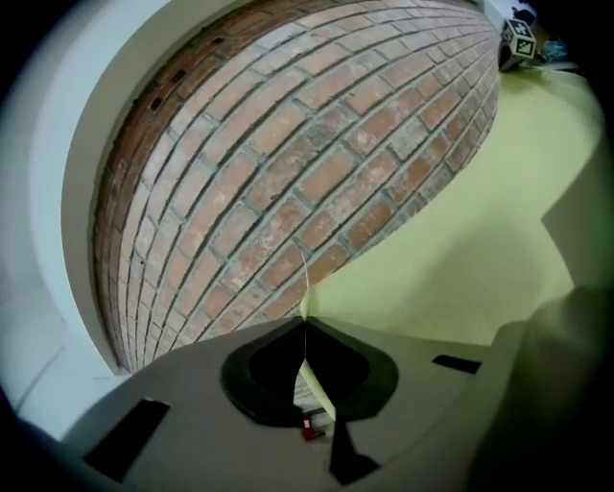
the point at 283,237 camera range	261 millimeters
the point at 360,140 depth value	212 millimeters
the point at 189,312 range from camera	306 millimeters
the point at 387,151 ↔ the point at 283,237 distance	254 millimeters
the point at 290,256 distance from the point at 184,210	228 millimeters
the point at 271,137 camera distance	204 millimeters
